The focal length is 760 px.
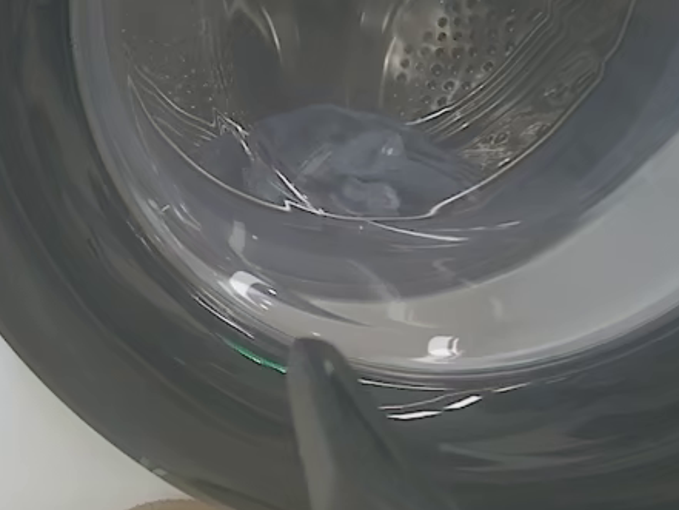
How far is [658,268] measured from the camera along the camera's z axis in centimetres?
45.0

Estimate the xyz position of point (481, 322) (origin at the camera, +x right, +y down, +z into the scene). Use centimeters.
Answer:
(7.7, 3.8, 46.1)

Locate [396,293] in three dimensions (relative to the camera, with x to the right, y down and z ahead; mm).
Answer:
(30, 22, 449)

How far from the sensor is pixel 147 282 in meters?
0.39

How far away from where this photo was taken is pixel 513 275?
453mm

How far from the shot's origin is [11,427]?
1.533ft

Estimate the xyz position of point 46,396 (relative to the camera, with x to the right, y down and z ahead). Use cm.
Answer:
(-18.2, 9.1, 45.3)

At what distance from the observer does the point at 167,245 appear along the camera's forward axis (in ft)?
1.30

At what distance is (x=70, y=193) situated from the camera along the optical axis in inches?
14.16

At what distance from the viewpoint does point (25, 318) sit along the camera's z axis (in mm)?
378

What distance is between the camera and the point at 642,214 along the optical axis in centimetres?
43.7

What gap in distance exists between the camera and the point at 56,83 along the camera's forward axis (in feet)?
1.11
